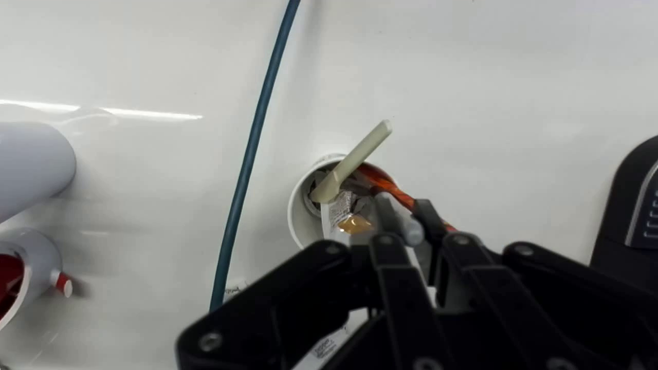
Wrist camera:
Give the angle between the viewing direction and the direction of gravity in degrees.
12
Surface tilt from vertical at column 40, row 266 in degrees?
1
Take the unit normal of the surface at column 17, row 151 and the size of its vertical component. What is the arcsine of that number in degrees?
5
